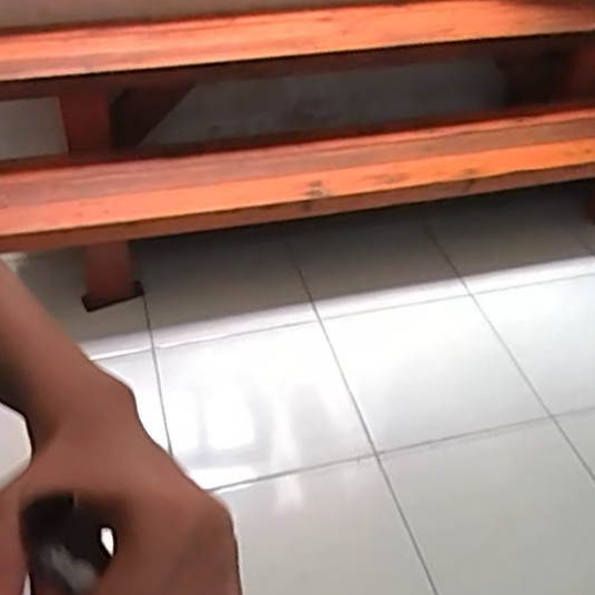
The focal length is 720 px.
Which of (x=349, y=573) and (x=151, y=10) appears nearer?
(x=349, y=573)

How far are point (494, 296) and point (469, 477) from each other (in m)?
0.555

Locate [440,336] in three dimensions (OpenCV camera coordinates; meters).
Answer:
(0.333, 0.092, 1.678)

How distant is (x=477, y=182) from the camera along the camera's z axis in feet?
5.712

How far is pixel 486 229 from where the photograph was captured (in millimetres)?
1984

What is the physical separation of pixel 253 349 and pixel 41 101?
2.538 feet

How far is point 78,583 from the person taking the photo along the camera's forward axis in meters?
0.215

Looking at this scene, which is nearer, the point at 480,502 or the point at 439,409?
the point at 480,502

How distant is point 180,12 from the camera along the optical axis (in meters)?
1.854

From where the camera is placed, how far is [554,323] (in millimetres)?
1718

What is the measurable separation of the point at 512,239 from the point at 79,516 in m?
1.890

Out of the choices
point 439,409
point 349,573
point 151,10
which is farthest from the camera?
point 151,10

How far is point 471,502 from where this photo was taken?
134.7cm

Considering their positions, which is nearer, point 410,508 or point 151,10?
point 410,508

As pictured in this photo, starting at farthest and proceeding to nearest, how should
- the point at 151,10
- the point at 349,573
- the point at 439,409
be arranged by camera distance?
the point at 151,10 > the point at 439,409 > the point at 349,573

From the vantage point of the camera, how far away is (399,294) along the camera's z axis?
1.783 m

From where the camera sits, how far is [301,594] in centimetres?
122.4

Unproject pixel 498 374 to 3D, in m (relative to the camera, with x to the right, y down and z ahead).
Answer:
(0.447, 0.171, 1.596)

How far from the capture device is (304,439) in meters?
1.506

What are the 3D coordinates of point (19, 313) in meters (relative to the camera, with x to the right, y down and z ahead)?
(-0.123, 0.007, 0.319)

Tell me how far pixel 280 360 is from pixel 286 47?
2.443ft

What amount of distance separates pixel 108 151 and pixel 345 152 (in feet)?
1.947

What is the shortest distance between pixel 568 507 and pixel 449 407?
32.8 centimetres
